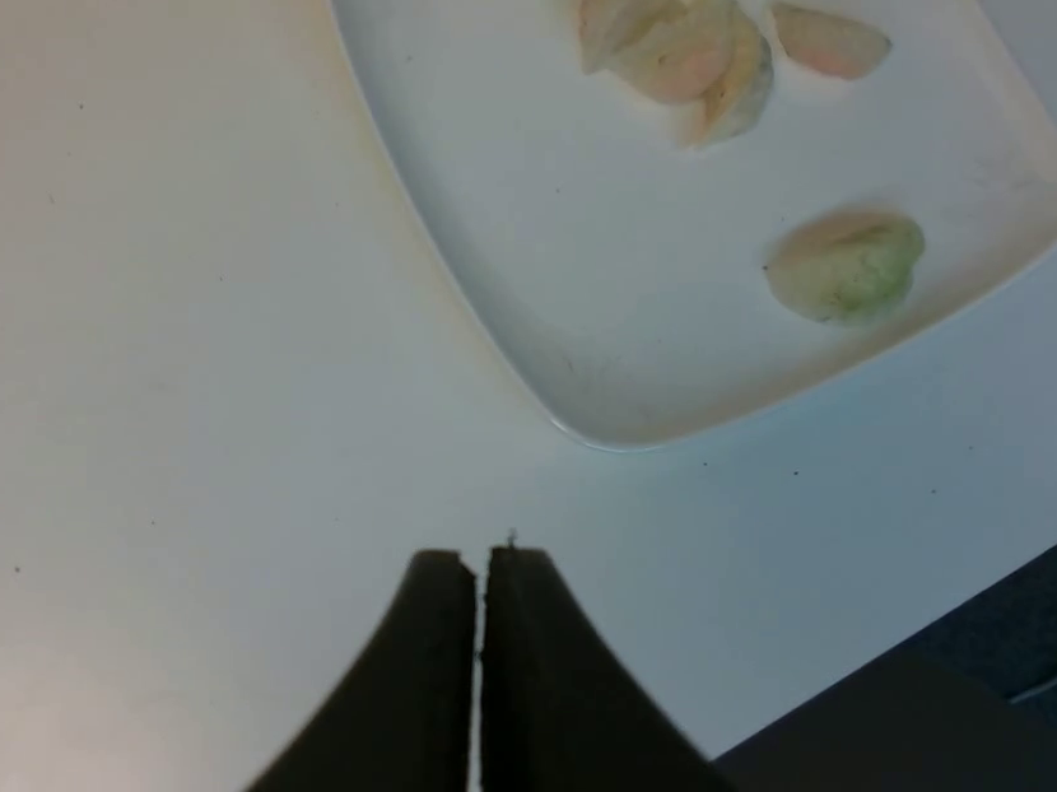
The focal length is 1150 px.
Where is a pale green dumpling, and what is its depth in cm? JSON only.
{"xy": [841, 278], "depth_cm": 41.1}
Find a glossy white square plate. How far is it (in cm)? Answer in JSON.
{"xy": [609, 229], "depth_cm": 42.0}
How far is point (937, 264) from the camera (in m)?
0.436
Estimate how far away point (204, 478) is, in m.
0.380
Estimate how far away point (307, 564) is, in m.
0.378
